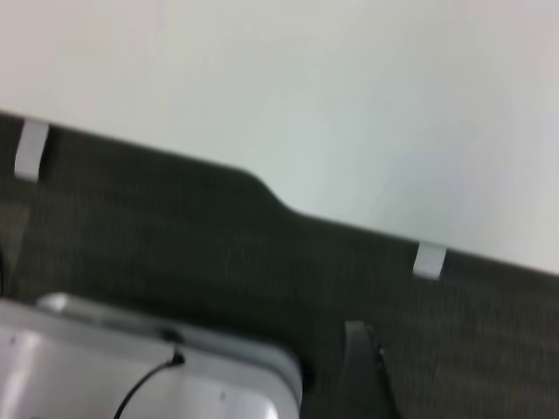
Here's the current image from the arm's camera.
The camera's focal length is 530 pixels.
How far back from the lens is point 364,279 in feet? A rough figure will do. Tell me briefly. 5 ft, roughly.
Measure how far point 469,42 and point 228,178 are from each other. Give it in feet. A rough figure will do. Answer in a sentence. They're about 3 ft apart.
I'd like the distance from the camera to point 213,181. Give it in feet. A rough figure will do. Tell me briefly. 5 ft, roughly.
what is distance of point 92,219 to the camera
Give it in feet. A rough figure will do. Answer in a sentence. It's 5 ft away.
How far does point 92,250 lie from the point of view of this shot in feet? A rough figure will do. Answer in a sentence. Point 92,250 sits about 5 ft away.
